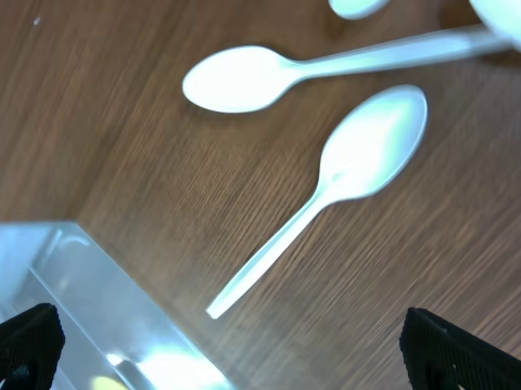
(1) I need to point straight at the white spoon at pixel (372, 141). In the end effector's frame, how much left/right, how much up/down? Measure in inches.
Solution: right by 2.8 in / up by 0.8 in
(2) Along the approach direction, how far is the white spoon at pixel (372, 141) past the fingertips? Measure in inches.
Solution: 4.0 in
